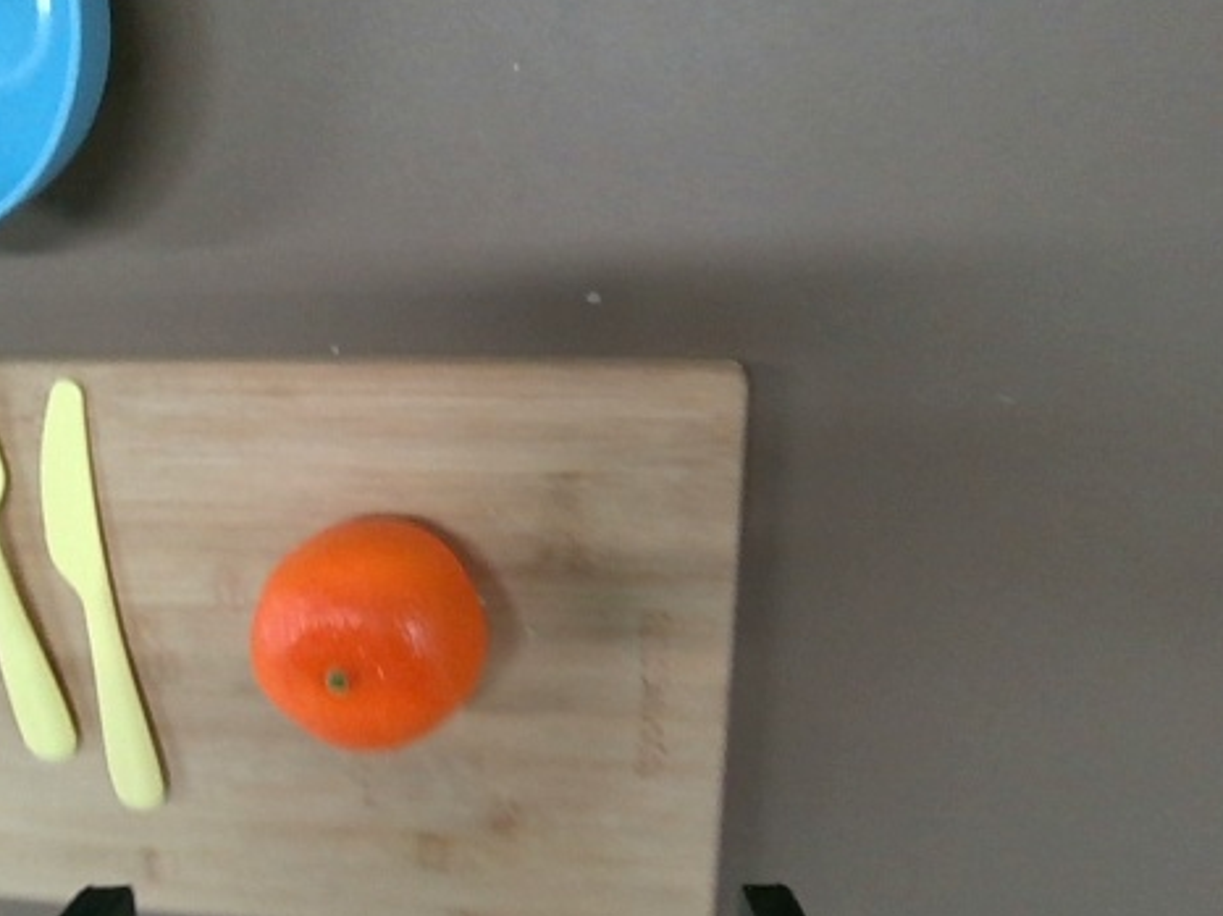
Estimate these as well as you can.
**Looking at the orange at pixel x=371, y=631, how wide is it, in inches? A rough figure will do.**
3 in.

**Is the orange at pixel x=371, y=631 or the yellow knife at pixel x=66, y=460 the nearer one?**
The orange.

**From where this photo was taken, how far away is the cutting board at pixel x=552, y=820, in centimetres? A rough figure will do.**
39 cm.

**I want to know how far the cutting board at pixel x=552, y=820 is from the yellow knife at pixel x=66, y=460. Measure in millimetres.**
223 mm.

